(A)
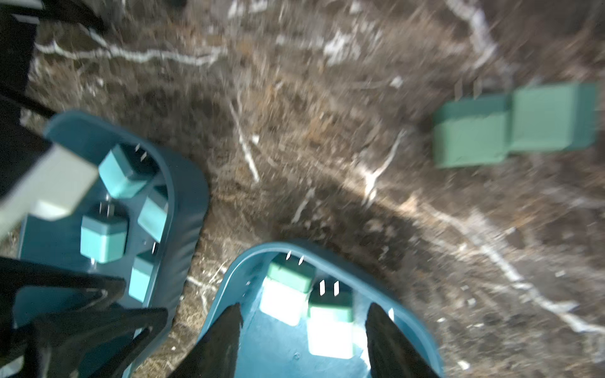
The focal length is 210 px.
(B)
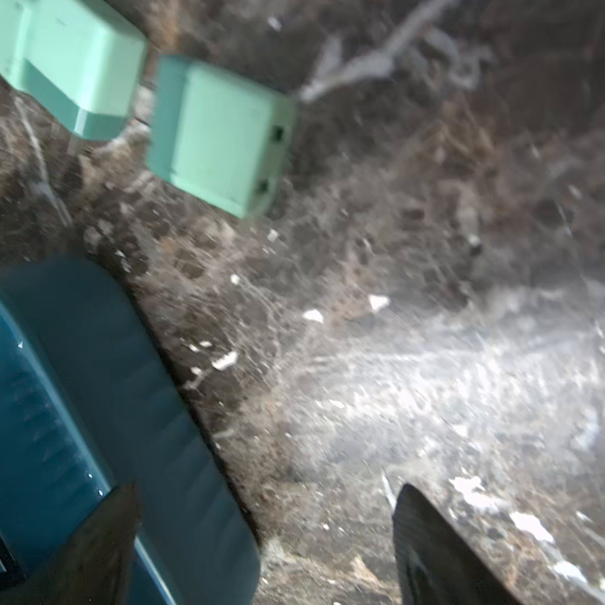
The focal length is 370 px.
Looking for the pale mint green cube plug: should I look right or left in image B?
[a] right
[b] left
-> b
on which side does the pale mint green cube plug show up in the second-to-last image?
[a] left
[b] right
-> a
